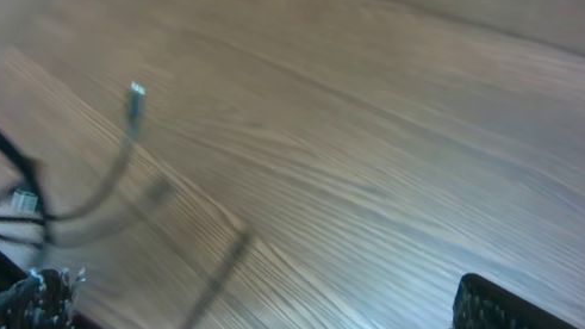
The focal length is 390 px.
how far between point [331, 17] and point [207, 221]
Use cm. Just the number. 34.6
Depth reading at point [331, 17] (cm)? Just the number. 57.2
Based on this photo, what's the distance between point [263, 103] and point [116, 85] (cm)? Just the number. 28.3
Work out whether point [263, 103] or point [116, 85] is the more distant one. point [116, 85]
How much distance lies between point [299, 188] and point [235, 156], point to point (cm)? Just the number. 10.3
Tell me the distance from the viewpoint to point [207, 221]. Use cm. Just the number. 48.9
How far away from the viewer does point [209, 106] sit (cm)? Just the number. 56.4
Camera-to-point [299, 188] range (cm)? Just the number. 47.5
